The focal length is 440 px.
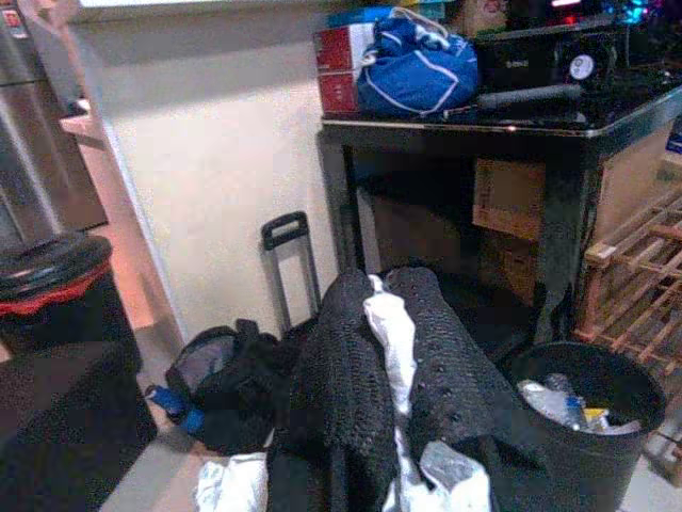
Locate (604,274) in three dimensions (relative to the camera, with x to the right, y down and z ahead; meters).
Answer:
(0.464, 0.039, 0.777)

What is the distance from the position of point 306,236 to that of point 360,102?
38.2 cm

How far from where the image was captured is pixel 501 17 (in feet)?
4.214

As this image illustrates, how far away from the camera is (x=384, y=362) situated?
0.064 meters

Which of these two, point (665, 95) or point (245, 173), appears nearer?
point (665, 95)

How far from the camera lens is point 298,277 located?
1.271 m

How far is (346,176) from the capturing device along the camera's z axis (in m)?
1.170

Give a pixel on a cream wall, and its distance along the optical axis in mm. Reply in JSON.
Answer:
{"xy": [214, 170], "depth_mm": 1055}

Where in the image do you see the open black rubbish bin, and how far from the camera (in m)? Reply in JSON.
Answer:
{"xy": [581, 411], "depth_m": 0.809}

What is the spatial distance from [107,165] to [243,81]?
0.379 m

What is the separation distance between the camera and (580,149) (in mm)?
692

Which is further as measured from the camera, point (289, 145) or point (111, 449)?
point (289, 145)

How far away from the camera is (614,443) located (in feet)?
2.225

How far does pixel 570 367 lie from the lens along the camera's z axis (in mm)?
860

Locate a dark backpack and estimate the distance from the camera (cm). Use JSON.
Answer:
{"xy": [229, 384], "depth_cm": 88.1}

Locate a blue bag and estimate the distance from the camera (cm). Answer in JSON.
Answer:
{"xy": [416, 63], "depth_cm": 93.8}

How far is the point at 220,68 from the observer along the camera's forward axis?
101.9cm

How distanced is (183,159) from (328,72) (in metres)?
0.437

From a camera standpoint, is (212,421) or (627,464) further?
(212,421)

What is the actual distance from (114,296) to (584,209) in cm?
117.9

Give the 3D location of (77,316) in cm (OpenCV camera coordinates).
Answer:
(-69.2, 16.2, 109.3)
